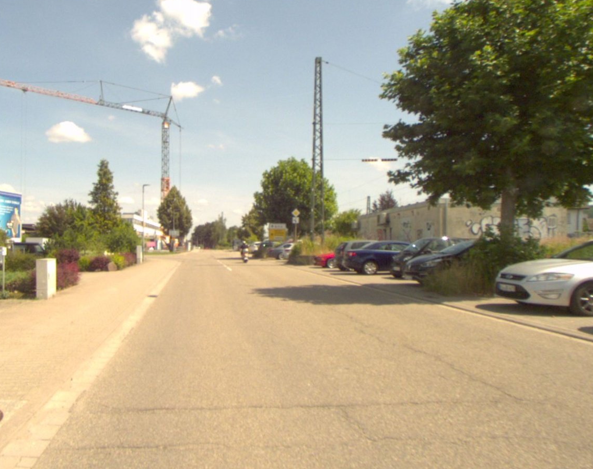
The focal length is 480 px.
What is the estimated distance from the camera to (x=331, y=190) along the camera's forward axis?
4560cm

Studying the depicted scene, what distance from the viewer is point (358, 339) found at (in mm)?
8249

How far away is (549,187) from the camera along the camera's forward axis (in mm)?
14042

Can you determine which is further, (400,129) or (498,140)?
(400,129)

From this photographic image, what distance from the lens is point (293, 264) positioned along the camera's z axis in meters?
31.4

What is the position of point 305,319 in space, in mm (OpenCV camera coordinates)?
(85, 1799, 10293)

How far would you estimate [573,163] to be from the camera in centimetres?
1335

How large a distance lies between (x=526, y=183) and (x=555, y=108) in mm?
2291

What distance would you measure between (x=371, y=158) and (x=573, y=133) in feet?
65.7

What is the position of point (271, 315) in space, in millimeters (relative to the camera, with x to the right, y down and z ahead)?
(-636, 1795, 10621)

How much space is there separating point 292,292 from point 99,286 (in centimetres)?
743

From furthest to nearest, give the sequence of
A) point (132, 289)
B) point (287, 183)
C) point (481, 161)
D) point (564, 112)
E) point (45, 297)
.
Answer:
1. point (287, 183)
2. point (132, 289)
3. point (481, 161)
4. point (564, 112)
5. point (45, 297)

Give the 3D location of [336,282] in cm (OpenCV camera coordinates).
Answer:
(129, 185, 1909)

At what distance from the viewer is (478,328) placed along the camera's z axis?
958 cm

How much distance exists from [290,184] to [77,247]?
64.5ft

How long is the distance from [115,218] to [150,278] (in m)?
20.2

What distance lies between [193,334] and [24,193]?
37.4 metres

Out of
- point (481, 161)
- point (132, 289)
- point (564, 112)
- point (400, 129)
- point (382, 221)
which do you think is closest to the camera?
point (564, 112)

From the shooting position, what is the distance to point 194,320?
32.3 ft

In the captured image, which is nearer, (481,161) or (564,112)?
(564,112)

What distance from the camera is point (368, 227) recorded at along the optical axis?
3916 cm

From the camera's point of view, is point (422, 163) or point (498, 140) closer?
point (498, 140)

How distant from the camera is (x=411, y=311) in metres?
11.6
